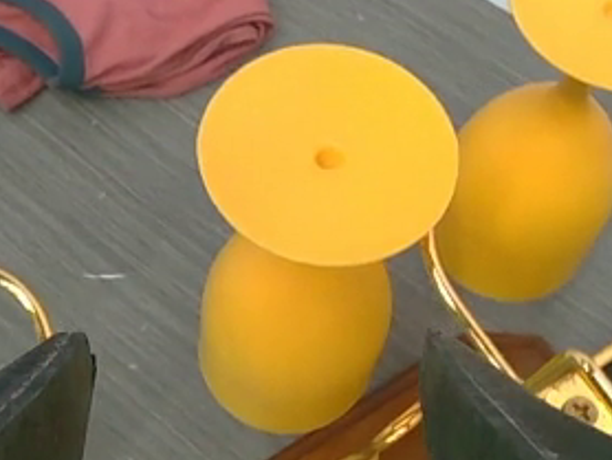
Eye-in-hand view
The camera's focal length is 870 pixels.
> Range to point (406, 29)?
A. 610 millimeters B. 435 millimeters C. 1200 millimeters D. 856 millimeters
A.
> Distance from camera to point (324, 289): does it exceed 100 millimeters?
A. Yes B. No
A.
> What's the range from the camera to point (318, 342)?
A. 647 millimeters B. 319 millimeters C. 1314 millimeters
B.
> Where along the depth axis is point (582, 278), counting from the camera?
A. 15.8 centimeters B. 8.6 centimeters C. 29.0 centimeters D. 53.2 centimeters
D.
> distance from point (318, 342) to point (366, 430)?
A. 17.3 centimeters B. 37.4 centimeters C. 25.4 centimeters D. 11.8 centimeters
A.
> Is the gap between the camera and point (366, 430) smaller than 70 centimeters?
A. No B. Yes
B.
